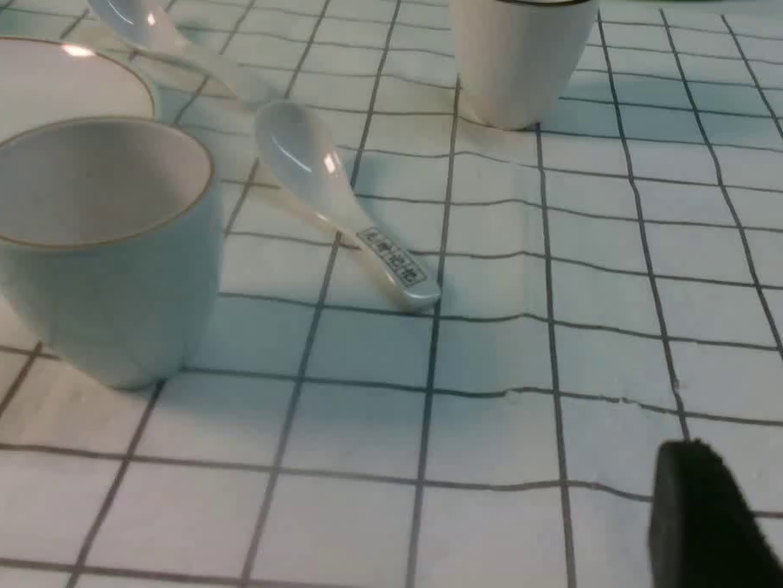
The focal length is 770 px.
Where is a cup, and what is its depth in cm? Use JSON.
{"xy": [92, 245], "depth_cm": 21.5}
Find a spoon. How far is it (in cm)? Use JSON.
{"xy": [144, 24], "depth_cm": 47.8}
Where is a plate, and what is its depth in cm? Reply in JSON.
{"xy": [8, 101], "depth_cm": 38.7}
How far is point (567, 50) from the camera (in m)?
0.394
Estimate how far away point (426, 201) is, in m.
0.374
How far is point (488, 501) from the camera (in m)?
0.255
